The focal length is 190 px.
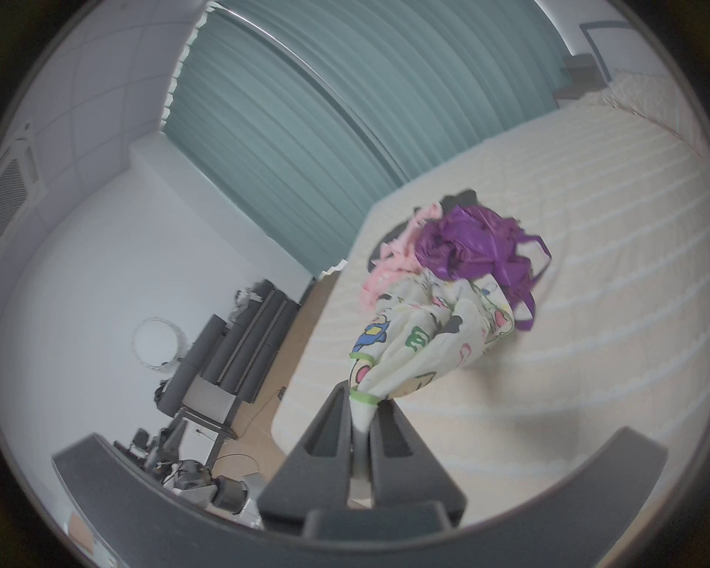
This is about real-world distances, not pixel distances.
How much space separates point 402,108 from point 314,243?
1.53m

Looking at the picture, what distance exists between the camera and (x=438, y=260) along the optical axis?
0.36 m

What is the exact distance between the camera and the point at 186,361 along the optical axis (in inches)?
46.91

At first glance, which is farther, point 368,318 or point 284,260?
point 284,260

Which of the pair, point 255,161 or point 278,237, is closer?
point 255,161

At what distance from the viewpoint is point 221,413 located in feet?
4.76

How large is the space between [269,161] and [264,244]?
93.0 centimetres

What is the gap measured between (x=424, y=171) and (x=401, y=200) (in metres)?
0.52

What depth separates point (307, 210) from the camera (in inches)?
70.97

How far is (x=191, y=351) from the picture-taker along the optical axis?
124.9 cm

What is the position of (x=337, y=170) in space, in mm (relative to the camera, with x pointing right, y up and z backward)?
(-142, 932, -1439)

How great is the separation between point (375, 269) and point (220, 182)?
7.234 feet

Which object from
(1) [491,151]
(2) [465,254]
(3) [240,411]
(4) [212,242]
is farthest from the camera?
(4) [212,242]

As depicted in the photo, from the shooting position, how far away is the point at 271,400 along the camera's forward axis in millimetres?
1374

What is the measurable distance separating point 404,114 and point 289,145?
93.8 cm

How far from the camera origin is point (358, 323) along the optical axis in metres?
0.56

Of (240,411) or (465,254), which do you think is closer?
(465,254)

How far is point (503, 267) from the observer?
0.27m

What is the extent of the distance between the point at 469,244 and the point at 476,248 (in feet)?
0.06

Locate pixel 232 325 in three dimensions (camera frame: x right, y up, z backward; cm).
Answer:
(-115.8, -40.3, -160.7)

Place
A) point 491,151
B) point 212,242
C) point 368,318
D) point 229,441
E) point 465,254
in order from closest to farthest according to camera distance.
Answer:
point 465,254
point 368,318
point 491,151
point 229,441
point 212,242

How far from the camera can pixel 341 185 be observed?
1.53 meters

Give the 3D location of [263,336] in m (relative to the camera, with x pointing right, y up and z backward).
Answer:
(-0.905, -0.528, -1.769)
